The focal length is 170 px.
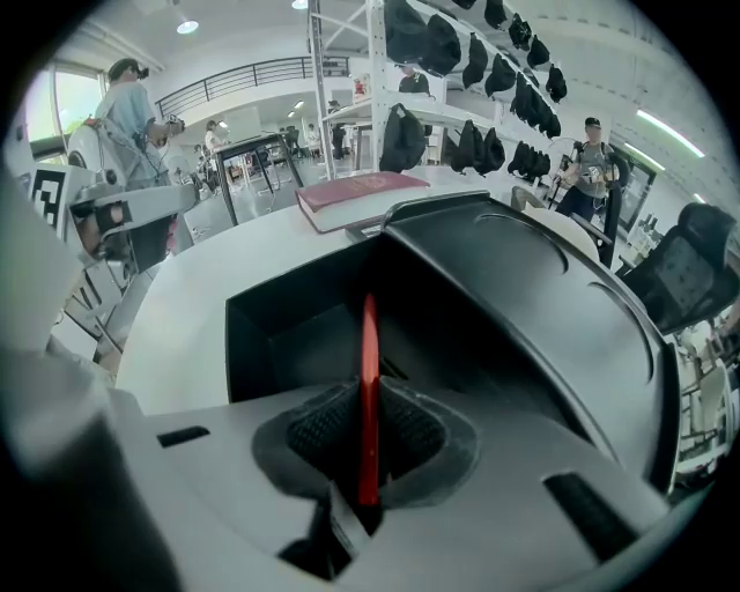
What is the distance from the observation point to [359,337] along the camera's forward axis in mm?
135

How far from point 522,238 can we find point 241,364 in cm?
20.9

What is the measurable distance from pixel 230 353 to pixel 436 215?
167 millimetres

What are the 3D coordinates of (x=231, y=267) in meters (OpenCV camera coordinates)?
(-0.207, -0.039, 0.221)

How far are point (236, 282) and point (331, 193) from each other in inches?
7.76

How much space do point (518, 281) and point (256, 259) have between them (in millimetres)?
294

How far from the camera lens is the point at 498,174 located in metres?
0.856

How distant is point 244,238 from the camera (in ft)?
0.917

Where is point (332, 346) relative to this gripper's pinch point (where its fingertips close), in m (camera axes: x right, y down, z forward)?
(-0.022, -0.012, 0.024)

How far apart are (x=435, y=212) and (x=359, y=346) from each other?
0.408 ft

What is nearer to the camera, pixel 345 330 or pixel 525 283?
pixel 525 283

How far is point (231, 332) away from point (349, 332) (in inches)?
3.27

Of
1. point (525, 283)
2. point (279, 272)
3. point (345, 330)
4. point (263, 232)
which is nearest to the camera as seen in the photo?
point (525, 283)

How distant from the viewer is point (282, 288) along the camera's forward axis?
11.3 cm

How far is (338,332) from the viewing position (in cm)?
13.7

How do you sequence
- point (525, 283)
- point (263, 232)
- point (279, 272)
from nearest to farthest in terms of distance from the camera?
1. point (525, 283)
2. point (279, 272)
3. point (263, 232)

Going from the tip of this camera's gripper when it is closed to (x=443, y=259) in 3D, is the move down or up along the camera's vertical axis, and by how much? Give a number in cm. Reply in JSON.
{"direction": "up", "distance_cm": 7.3}

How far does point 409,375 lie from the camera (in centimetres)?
11.4

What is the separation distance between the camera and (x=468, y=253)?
3.82 inches

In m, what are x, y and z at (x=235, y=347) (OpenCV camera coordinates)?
(-0.076, 0.031, 0.083)

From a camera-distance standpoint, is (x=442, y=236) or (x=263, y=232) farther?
(x=263, y=232)

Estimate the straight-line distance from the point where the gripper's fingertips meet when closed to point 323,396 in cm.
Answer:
3.5

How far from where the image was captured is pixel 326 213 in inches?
9.21

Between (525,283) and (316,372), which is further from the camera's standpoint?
(316,372)

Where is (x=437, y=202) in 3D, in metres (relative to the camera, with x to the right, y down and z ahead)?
(0.056, -0.075, 0.129)

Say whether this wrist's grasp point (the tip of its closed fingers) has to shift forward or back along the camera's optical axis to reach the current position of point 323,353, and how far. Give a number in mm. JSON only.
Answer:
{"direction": "forward", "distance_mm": 21}

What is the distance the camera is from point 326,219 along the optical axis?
241 millimetres
